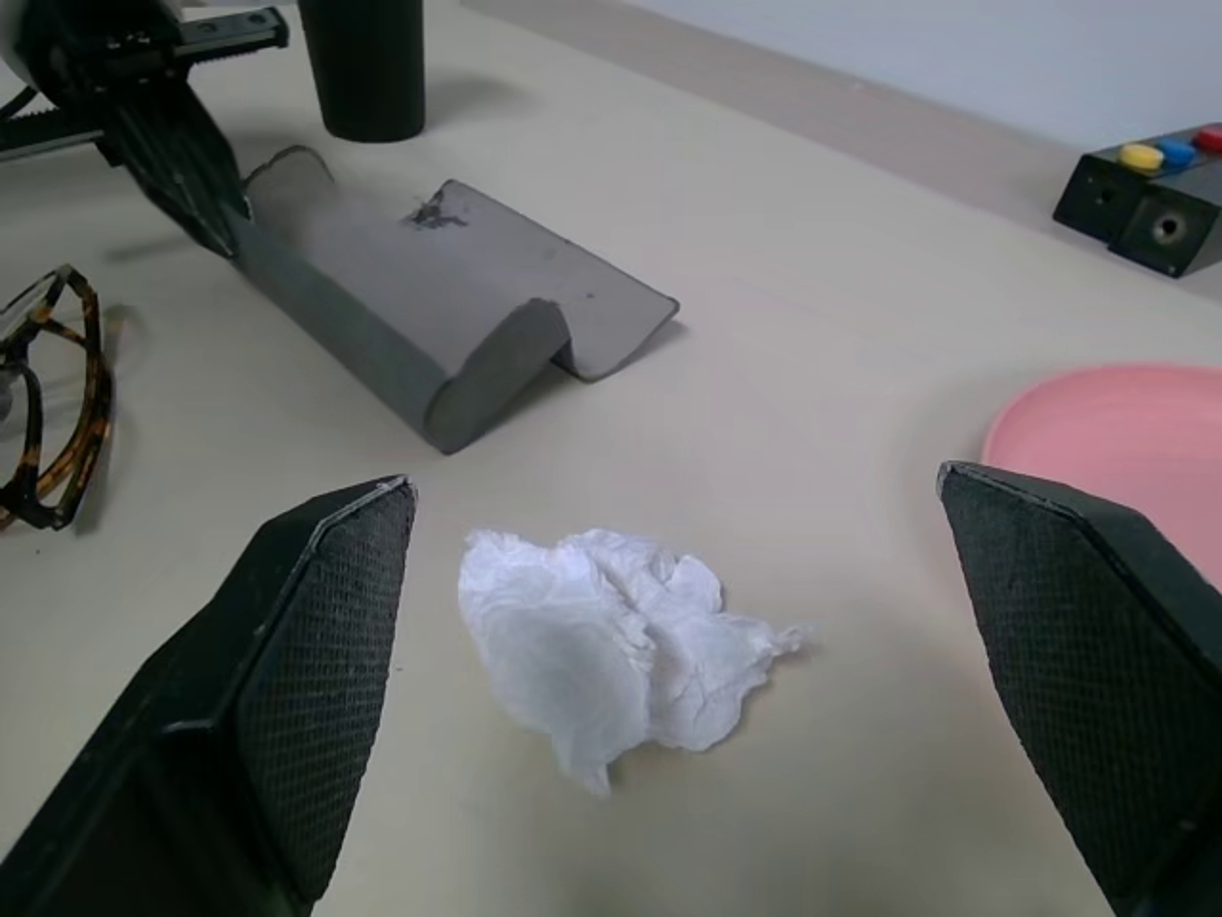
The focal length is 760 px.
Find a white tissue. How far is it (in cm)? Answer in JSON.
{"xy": [608, 644], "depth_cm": 16.0}
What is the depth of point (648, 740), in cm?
17.2
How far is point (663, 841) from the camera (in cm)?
15.5
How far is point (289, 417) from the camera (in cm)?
24.9
